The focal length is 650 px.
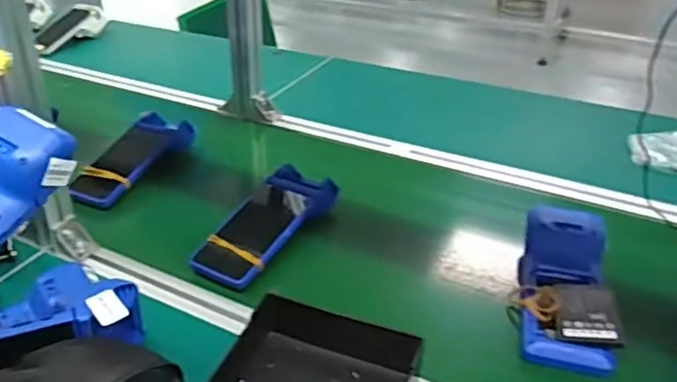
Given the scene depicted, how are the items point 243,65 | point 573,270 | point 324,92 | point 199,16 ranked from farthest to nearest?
point 199,16, point 324,92, point 243,65, point 573,270

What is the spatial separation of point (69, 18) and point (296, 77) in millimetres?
550

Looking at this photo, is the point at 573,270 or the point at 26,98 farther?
the point at 573,270

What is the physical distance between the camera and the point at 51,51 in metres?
1.366

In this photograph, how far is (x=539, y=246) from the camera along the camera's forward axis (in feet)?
2.615

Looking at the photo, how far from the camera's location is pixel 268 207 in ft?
4.276

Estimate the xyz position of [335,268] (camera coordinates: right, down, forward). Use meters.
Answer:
(-0.005, 0.097, 0.828)

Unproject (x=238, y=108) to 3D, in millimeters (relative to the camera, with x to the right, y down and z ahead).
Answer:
(-172, -141, 1107)

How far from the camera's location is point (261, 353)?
2.091 ft

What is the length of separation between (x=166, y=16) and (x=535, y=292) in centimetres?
205.9

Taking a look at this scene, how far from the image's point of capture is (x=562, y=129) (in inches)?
45.42

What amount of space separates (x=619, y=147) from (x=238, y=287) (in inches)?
25.84

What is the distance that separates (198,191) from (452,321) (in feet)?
1.515

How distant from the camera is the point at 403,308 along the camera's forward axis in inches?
30.15

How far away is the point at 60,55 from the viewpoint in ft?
4.646

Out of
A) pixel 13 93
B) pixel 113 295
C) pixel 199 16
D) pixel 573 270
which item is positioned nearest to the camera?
pixel 113 295

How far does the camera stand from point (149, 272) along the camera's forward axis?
0.777 metres

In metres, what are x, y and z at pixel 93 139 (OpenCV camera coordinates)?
(-0.466, -0.098, 1.196)

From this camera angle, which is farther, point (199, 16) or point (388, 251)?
point (199, 16)

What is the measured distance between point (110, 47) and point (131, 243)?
747 mm

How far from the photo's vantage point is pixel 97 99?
117.9 cm

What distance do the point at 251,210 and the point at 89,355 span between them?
29.44 inches

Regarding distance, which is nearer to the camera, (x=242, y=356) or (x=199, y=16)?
(x=242, y=356)
